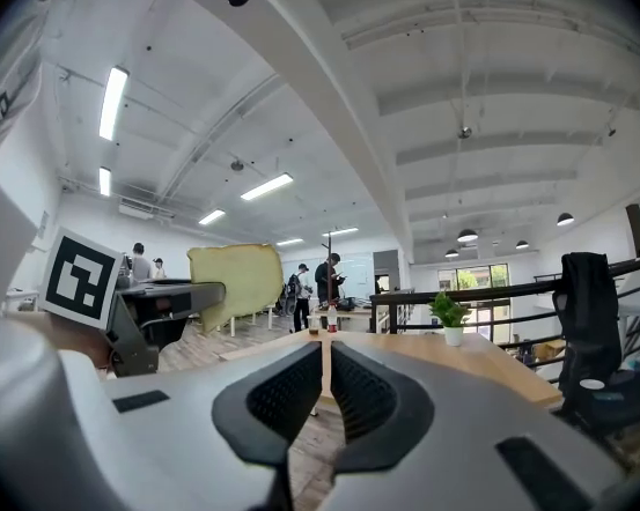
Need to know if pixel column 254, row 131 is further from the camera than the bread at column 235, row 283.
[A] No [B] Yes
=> B
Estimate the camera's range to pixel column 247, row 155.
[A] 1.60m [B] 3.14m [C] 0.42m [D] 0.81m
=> B
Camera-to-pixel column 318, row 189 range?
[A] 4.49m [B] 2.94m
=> A
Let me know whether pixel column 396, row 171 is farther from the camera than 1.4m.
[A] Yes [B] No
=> A
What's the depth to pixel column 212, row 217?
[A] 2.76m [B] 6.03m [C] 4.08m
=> C
